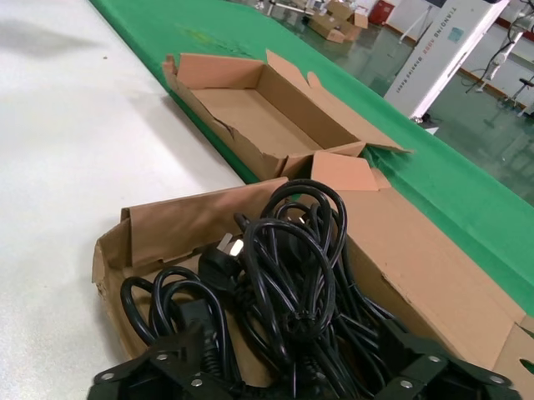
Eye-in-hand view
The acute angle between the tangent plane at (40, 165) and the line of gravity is 90 deg.
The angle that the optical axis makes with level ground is 39 deg.
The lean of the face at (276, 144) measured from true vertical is 89 deg.
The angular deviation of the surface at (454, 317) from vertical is 80 deg.
